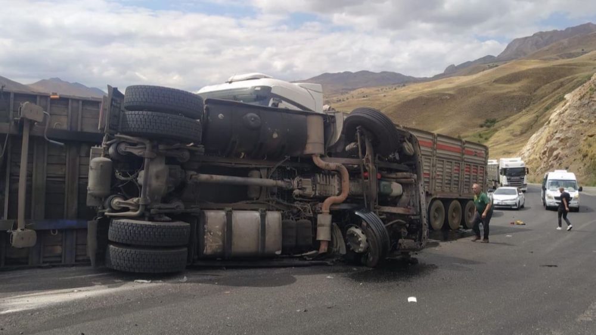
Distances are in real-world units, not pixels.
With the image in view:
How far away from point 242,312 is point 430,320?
73.7 inches

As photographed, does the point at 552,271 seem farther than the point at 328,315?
Yes

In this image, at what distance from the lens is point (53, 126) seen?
6.26m

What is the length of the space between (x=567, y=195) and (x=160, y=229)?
13290 mm

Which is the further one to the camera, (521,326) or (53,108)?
(53,108)

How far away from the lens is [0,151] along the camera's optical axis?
5.93m

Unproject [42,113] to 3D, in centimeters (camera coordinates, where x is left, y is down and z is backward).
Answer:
(323, -68, -602)

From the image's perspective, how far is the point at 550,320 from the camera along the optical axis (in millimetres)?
4895

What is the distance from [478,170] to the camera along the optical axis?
15359 millimetres

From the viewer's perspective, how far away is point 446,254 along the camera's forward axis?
9.09 metres

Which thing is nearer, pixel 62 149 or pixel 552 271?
pixel 62 149

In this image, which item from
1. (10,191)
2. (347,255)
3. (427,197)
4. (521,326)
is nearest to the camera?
(521,326)

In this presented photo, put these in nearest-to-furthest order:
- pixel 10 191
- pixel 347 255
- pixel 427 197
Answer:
1. pixel 10 191
2. pixel 347 255
3. pixel 427 197

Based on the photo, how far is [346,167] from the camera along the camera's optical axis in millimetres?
7859

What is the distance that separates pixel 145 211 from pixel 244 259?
1.64 meters

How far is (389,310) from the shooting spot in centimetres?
504

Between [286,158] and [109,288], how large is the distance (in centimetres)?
324

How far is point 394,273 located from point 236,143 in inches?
116

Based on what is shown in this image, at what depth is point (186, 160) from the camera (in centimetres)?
633

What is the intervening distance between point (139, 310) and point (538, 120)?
3160 inches

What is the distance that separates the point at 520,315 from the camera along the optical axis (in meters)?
5.02

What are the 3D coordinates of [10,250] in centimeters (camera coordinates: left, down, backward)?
(365, 105, -604)

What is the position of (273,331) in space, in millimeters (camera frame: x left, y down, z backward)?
(222, 1467, -4273)
